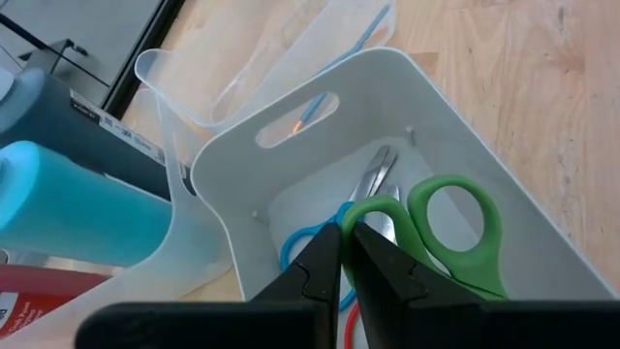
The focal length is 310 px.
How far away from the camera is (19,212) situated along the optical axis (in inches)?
5.14

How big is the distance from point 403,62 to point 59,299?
0.283 meters

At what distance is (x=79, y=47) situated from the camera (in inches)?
98.83

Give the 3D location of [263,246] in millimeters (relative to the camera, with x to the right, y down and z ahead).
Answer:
(-33, 47, 215)

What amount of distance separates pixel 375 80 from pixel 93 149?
0.178m

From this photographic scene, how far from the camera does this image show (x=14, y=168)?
136 millimetres

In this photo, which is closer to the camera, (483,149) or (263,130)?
(483,149)

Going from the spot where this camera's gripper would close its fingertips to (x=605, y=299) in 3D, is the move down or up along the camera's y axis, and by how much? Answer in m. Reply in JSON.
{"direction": "down", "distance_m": 0.019}

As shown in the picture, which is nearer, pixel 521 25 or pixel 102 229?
pixel 102 229

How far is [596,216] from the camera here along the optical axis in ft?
0.563

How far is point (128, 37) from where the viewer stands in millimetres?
2295

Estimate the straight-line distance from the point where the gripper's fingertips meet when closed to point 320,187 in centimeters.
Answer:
12.8

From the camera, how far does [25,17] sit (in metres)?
3.174

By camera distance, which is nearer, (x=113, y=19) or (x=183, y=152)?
(x=183, y=152)

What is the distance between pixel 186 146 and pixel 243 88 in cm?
11.8

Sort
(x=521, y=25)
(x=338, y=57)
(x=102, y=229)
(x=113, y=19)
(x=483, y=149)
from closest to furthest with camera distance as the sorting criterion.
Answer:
(x=483, y=149) < (x=102, y=229) < (x=521, y=25) < (x=338, y=57) < (x=113, y=19)

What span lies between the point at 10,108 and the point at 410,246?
209 millimetres

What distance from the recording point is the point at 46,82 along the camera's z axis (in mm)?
174

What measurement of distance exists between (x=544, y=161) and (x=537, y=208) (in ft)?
0.344

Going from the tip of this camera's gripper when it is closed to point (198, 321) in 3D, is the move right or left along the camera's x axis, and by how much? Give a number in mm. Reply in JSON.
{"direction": "left", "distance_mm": 23}

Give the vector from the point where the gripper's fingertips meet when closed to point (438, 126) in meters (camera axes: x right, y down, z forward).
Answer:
(0.056, -0.046, 0.054)

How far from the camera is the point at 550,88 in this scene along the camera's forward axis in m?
0.208

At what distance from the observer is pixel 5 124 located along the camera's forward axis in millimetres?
162

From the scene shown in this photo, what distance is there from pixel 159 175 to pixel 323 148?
125mm

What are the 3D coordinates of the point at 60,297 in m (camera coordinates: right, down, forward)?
(-0.185, 0.087, 0.228)

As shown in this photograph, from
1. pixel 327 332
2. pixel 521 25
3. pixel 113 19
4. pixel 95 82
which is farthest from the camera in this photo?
pixel 113 19

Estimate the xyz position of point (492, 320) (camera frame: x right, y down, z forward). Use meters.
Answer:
(0.020, 0.016, 0.035)
